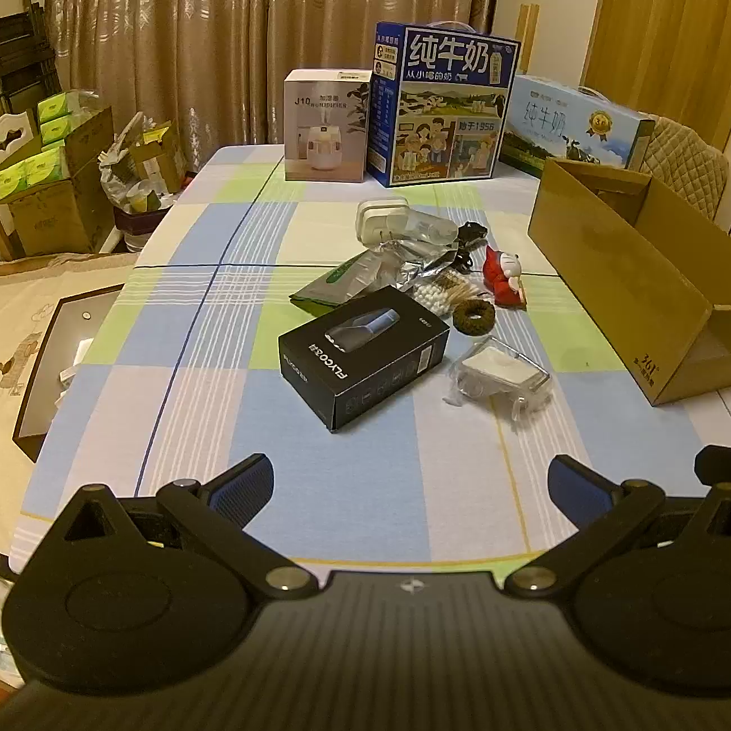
Would you mind estimating how wide the black box at (364,355) is?
(A) 6.2 inches
(B) 1.9 inches
(C) 3.5 inches
(D) 1.1 inches
-> (C) 3.5 inches
In the actual world, the black box at (364,355) is how far from the cardboard box at (664,292)?
(A) 7.7 inches
(B) 11.0 inches
-> (B) 11.0 inches
Estimate the camera's range to the black box at (364,355).
(A) 6.0 inches
(B) 57.3 inches
(C) 27.0 inches
(D) 12.7 inches
-> (D) 12.7 inches
What's the distance to the cardboard box at (664,292) from the camera position?
(A) 24.9 inches
(B) 7.2 inches
(C) 13.4 inches
(D) 46.4 inches
-> (C) 13.4 inches
The black box at (364,355), length end to end?
(A) 0.9 inches
(B) 1.6 inches
(C) 5.2 inches
(D) 2.9 inches
-> (C) 5.2 inches
